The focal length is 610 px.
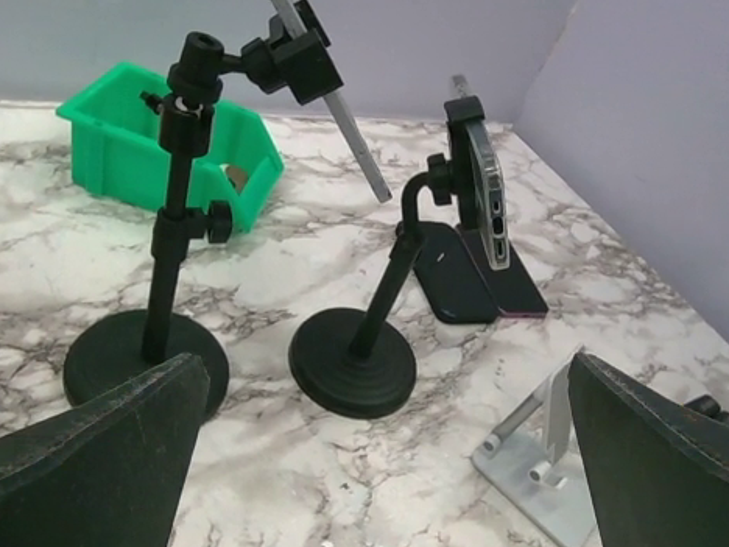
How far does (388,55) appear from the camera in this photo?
2.772ft

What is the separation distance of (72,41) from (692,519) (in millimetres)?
717

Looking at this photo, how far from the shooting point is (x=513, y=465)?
500mm

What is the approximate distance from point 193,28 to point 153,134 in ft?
0.438

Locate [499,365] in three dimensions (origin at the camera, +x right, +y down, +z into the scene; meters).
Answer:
(0.133, 0.091, 0.593)

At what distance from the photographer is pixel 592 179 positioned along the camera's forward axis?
95.1 cm

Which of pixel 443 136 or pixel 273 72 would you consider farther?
pixel 443 136

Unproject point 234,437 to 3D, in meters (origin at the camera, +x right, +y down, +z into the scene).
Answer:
(-0.094, 0.119, 0.449)

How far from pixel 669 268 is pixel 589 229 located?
13.1 cm

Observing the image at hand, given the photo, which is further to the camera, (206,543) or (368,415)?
(368,415)

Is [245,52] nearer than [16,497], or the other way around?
[16,497]

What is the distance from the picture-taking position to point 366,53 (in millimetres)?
826

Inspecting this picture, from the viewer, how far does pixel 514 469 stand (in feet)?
1.625

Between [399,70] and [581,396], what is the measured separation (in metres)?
0.800

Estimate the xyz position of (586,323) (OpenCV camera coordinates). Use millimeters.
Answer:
(259, 58, 692)

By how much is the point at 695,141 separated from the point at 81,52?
0.760 metres

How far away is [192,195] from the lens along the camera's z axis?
0.567 m

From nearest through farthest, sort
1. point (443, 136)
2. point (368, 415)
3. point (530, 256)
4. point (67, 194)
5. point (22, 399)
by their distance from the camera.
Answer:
point (22, 399), point (368, 415), point (67, 194), point (530, 256), point (443, 136)

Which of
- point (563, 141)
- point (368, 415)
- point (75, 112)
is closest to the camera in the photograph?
point (368, 415)

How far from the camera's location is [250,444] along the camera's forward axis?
0.449 meters

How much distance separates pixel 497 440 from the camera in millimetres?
491

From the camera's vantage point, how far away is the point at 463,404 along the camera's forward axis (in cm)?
54.0

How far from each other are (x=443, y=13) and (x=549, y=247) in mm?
350
